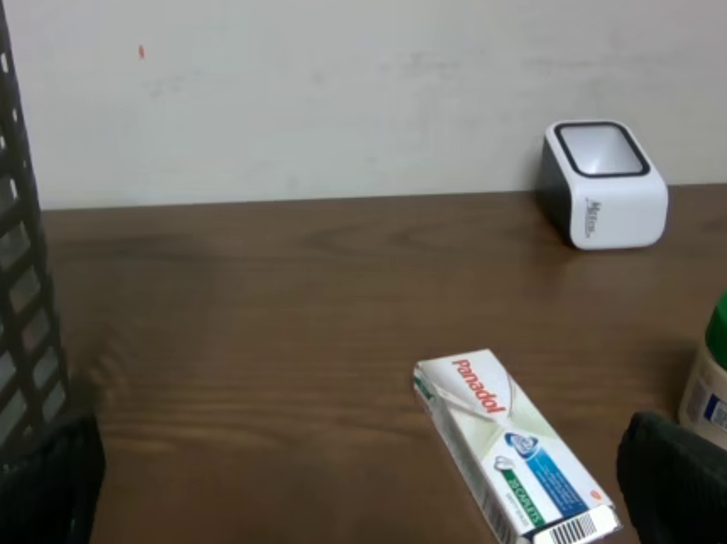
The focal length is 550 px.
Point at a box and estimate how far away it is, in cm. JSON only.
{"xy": [545, 504], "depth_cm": 25.0}
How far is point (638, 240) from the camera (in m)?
0.50
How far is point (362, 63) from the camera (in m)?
0.56
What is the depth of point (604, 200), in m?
0.48
